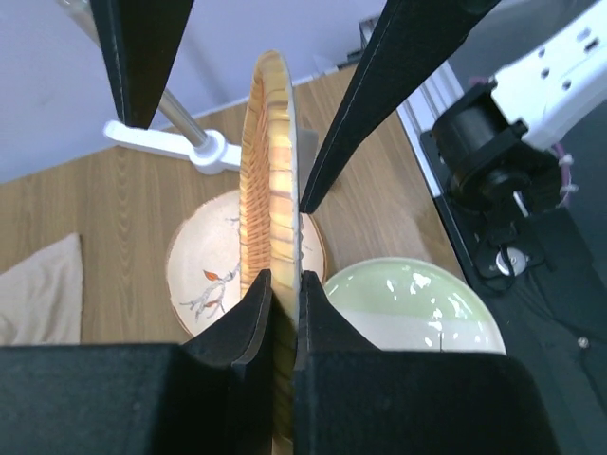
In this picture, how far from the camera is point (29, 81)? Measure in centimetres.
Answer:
It's 51.5 cm away.
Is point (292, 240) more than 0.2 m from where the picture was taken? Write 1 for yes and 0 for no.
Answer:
0
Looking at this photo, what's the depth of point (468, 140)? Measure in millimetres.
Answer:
Its depth is about 313 mm.
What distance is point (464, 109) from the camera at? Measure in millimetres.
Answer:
Maybe 316 mm.
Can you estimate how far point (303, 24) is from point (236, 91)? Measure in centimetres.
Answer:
~15.1 cm
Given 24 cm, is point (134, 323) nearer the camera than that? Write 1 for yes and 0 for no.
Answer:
0
